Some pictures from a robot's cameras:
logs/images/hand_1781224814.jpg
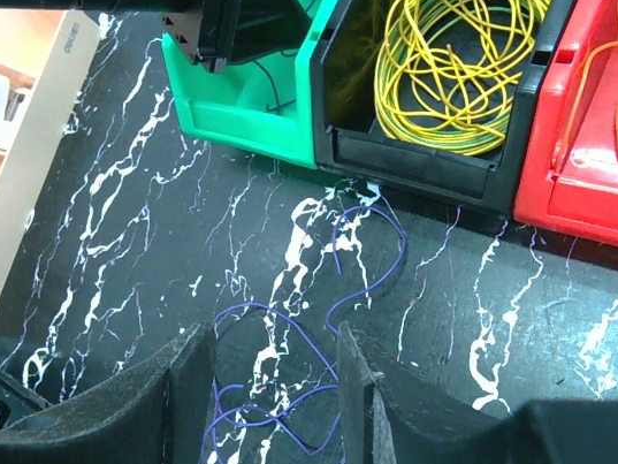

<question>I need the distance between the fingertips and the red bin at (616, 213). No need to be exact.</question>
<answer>17 cm</answer>
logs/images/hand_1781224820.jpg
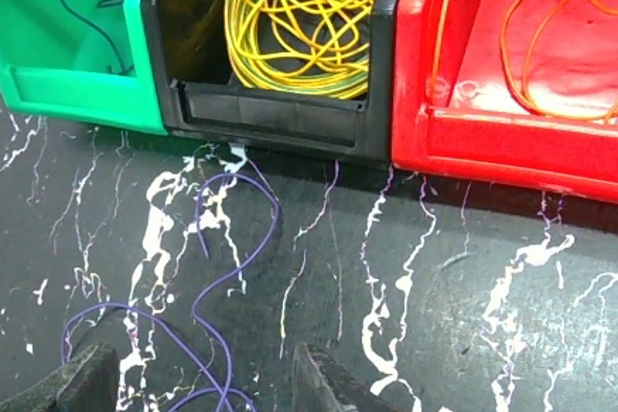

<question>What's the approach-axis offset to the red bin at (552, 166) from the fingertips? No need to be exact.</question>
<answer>10 cm</answer>
